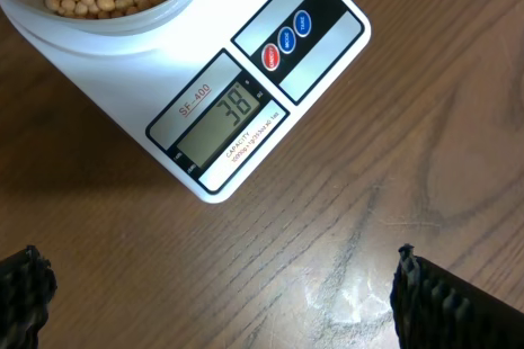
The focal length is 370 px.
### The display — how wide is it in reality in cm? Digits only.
1.9

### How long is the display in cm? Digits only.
5.1

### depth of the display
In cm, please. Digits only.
21.4

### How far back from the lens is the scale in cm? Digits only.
21.2

